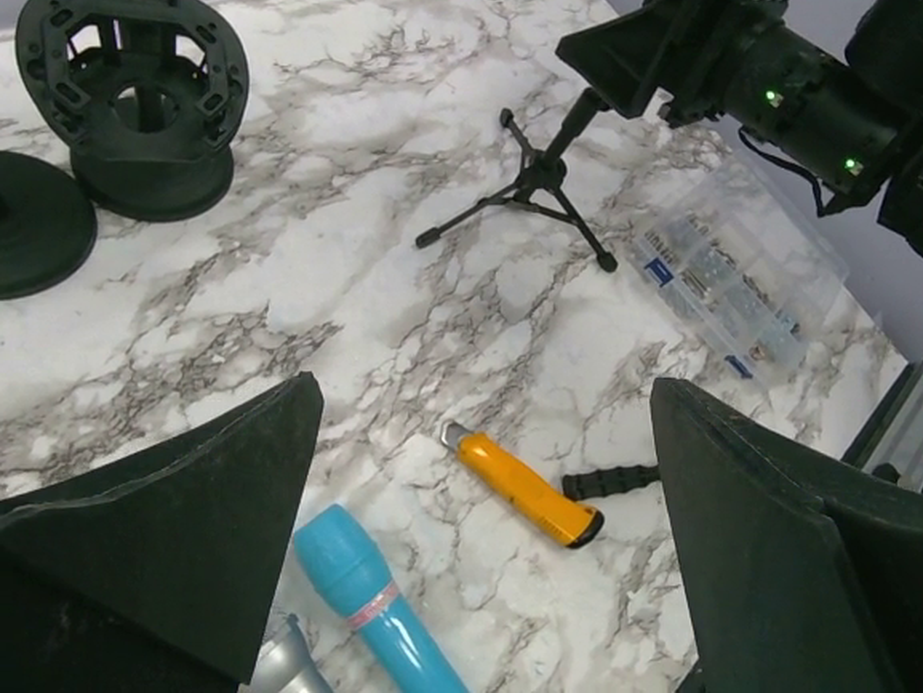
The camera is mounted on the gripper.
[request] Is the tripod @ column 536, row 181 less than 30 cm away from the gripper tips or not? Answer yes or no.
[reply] No
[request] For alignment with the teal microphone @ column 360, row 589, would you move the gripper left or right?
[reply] left
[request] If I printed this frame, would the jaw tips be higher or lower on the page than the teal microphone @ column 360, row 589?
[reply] Higher
